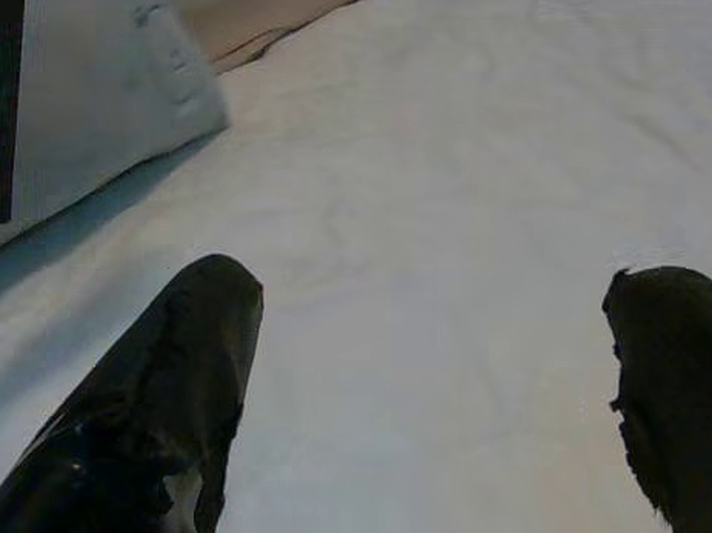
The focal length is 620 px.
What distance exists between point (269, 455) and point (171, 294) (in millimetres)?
235

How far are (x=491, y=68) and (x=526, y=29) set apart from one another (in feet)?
0.469

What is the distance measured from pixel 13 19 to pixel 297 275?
213 millimetres

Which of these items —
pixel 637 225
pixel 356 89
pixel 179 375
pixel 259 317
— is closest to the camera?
pixel 179 375

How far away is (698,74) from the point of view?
670 mm

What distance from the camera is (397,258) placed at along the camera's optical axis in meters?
0.417

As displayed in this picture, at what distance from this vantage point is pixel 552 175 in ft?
1.659

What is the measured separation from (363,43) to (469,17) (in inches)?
6.75

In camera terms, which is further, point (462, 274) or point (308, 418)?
point (462, 274)

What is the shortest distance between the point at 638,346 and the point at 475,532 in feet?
0.705

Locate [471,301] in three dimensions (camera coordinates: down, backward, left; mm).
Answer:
(22, -386, -72)

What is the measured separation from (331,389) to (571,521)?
0.133 m

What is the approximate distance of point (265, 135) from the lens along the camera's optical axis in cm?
55.6

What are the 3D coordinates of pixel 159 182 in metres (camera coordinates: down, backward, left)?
(-0.067, -0.492, 0.155)

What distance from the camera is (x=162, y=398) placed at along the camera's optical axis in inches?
2.68

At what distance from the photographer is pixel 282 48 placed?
2.404 feet

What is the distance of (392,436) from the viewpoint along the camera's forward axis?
1.022 ft

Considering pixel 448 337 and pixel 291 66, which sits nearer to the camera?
pixel 448 337

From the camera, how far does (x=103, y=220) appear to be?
45.3 centimetres

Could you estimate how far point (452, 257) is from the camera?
0.420m

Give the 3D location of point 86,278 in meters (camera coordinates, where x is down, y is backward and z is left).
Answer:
(0.008, -0.406, 0.173)

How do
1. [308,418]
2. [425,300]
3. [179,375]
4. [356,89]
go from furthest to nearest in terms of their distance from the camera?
[356,89] → [425,300] → [308,418] → [179,375]

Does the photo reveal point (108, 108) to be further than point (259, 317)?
Yes
